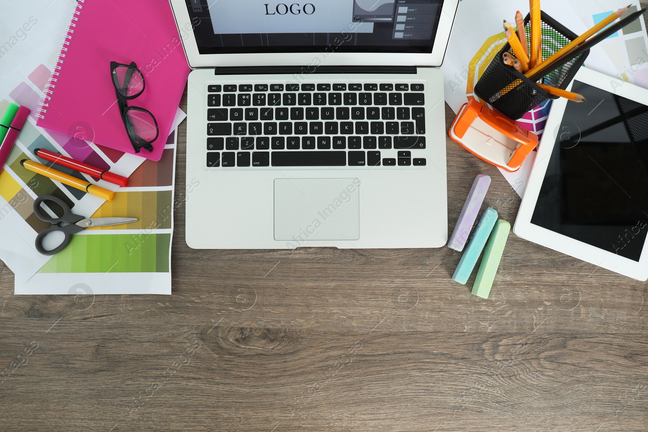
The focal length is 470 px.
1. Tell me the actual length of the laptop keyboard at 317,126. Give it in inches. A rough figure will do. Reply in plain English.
Along its longest axis, the laptop keyboard at 317,126 measures 10 in.
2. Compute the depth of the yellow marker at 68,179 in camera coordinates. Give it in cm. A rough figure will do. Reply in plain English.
Looking through the camera, the yellow marker at 68,179 is about 58 cm away.
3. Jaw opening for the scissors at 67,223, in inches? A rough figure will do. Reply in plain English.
Measured across, the scissors at 67,223 comes to 2 in.
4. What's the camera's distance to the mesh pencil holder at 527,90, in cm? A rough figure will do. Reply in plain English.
The camera is separated from the mesh pencil holder at 527,90 by 51 cm.
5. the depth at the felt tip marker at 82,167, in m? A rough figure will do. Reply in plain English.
The felt tip marker at 82,167 is at a depth of 0.58 m.
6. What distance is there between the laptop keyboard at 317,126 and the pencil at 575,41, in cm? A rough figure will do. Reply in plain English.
The direct distance between the laptop keyboard at 317,126 and the pencil at 575,41 works out to 29 cm.
